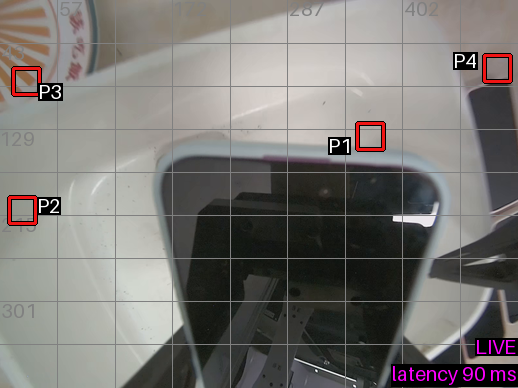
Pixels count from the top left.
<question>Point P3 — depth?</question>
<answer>191 mm</answer>
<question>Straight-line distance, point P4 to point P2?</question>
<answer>516 mm</answer>
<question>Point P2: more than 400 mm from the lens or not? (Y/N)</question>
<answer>N</answer>
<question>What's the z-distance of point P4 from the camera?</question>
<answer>248 mm</answer>
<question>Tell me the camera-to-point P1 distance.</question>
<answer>232 mm</answer>
